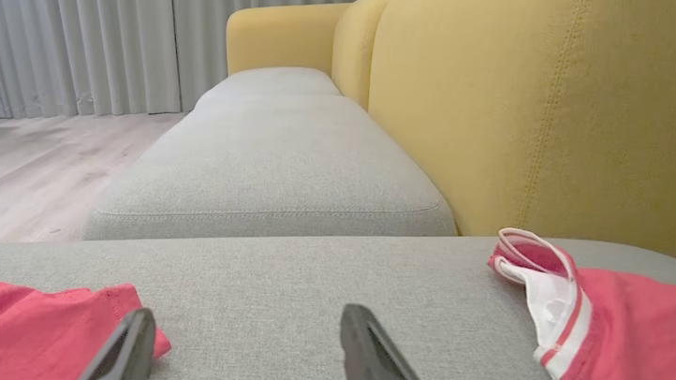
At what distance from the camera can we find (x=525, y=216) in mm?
633

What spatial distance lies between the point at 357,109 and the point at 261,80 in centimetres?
85.2

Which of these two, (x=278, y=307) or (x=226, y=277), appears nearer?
(x=278, y=307)

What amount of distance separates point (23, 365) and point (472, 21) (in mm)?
768

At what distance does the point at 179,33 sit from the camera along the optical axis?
360.9cm

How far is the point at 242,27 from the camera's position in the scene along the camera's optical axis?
2.84 m

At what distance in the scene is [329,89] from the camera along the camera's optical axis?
1933 mm

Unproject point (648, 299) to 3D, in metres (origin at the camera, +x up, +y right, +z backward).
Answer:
(-0.067, 0.186, -0.308)

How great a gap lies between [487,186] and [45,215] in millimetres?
1481

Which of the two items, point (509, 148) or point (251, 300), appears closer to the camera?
point (251, 300)

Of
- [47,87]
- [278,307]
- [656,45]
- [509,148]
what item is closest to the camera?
[278,307]

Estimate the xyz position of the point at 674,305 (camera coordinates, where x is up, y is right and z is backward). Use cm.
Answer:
(-7.1, 20.0, -30.7)

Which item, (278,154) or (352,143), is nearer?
(278,154)

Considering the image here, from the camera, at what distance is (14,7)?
3361 millimetres

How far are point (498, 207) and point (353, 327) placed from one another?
597 millimetres

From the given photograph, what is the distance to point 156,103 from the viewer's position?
3725mm

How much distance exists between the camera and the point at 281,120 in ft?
3.62

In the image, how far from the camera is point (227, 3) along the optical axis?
3.61 meters

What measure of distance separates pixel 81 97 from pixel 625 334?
4.12 meters

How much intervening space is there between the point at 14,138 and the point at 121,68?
107.5cm

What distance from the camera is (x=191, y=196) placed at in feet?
2.18

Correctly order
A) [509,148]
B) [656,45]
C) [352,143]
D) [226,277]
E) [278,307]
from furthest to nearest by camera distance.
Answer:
1. [352,143]
2. [509,148]
3. [656,45]
4. [226,277]
5. [278,307]

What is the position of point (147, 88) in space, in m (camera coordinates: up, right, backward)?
(0.823, -1.508, -3.680)
